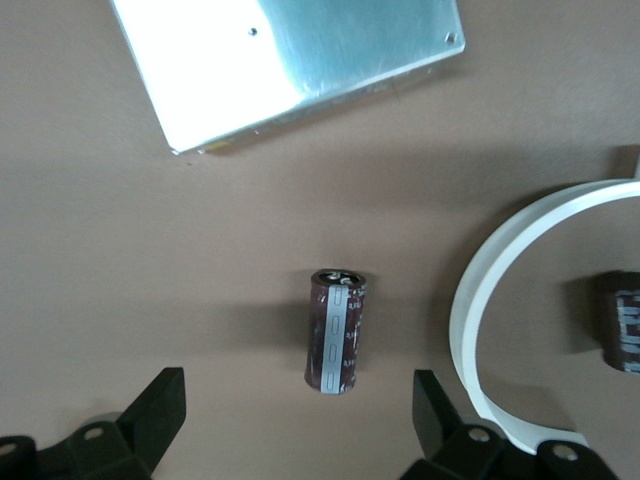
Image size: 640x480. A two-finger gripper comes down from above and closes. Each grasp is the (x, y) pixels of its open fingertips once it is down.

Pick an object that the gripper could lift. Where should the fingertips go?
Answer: [[290, 321], [377, 327]]

